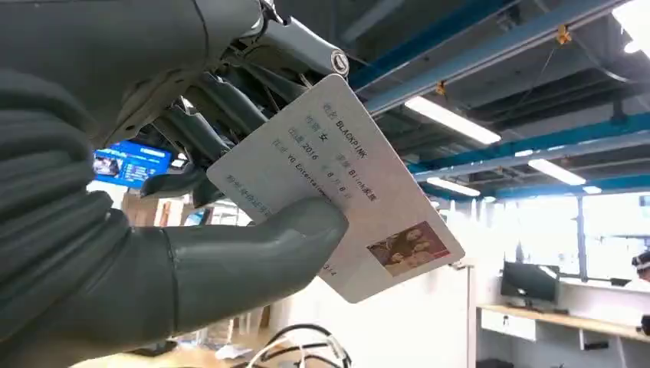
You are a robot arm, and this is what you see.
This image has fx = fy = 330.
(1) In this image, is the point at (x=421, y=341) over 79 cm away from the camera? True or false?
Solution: false
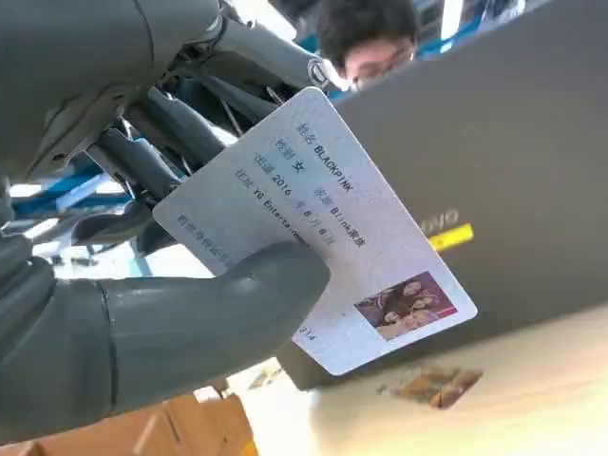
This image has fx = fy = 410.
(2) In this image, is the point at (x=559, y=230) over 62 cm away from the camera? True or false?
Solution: false
